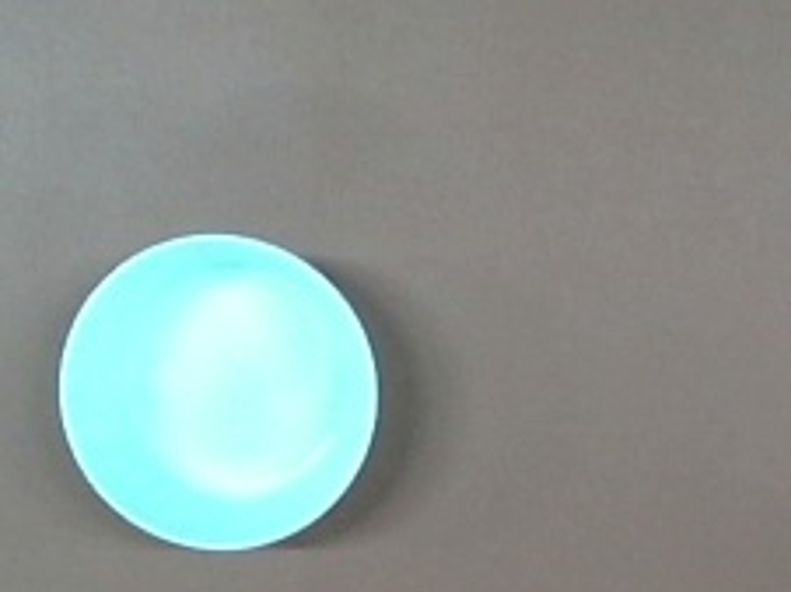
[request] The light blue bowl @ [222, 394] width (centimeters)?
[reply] 12.1 centimeters
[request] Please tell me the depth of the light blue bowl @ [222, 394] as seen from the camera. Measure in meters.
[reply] 0.544 meters
